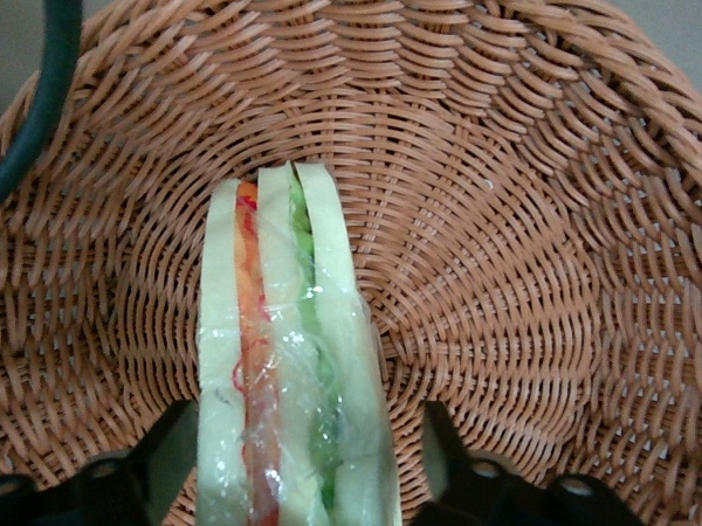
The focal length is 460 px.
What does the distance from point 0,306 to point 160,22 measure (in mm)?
120

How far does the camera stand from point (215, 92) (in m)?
0.17

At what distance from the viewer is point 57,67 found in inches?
5.14

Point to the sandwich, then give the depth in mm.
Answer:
(286, 368), 126 mm

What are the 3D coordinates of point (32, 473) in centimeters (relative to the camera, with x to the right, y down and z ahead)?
(-12.8, 8.5, 17.8)

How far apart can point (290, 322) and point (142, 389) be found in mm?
115

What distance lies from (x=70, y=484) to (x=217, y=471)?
3.3 cm

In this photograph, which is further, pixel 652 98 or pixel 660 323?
pixel 660 323

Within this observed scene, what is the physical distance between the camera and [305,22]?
0.499ft

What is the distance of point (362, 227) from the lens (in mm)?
188

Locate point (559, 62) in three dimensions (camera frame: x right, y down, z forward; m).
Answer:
(0.066, -0.064, 0.145)

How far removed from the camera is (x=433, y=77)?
169 millimetres

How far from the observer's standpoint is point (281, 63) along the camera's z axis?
167 mm

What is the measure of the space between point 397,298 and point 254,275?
0.07m

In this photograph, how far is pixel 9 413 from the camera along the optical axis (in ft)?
0.57

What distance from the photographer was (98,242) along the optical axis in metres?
0.19

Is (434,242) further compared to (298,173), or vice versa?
(434,242)
